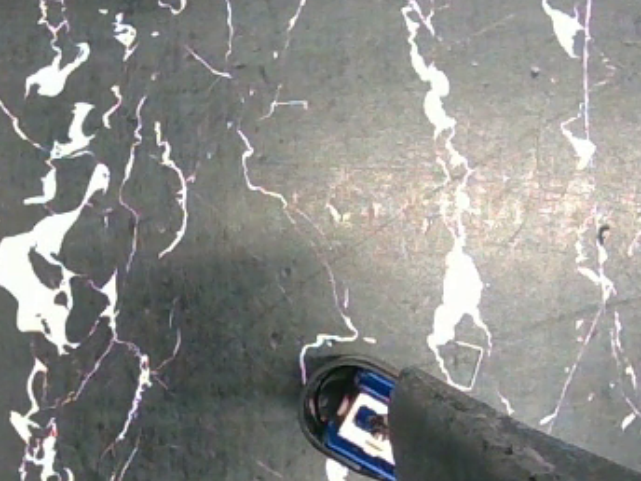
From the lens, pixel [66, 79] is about 239 millimeters away.
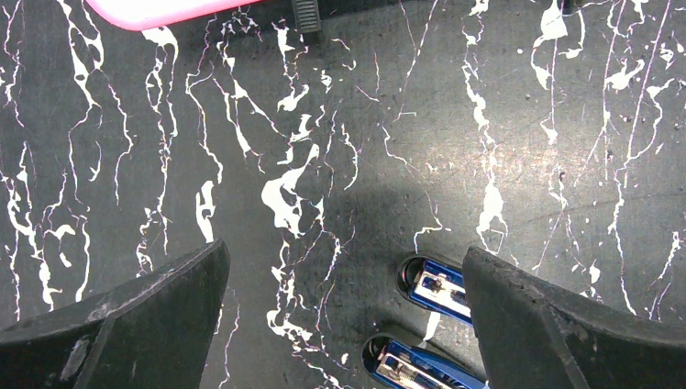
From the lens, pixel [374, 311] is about 241 millimeters away.
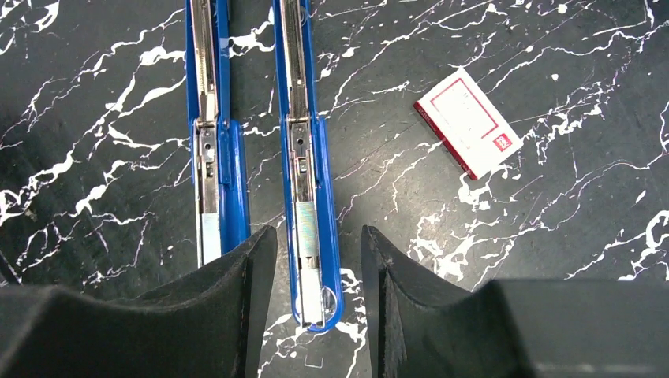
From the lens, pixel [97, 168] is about 257 millimeters away.
